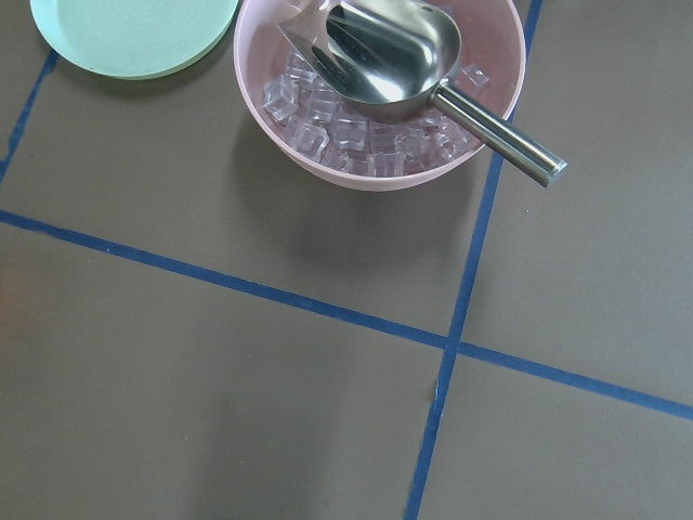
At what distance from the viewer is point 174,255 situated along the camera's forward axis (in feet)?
1.35

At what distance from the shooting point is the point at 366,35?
35.5cm

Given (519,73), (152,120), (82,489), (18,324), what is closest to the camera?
(519,73)

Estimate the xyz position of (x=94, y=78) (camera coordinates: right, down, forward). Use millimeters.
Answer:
(-224, -159, 442)

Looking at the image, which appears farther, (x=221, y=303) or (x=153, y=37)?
(x=153, y=37)

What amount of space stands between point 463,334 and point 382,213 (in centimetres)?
11.8

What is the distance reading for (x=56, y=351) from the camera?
394 millimetres

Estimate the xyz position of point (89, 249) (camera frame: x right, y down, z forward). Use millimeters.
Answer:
(-212, -7, 411)

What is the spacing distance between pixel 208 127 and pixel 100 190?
10.5cm

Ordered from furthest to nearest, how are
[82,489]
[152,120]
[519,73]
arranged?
[152,120] → [82,489] → [519,73]

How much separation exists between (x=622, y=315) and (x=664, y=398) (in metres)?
0.07

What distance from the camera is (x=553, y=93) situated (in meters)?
0.44

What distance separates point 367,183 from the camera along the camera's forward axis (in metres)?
0.34

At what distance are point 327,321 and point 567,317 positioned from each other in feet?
0.64

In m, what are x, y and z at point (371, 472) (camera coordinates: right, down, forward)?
(0.018, 0.162, 0.379)

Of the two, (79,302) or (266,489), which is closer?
(266,489)

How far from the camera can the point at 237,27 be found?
348 mm

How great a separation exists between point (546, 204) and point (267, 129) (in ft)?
0.79

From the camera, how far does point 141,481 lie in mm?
375

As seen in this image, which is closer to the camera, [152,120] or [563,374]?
[563,374]

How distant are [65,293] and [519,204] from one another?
1.247 ft

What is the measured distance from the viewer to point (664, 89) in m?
0.45

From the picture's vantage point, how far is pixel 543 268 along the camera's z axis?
0.41m
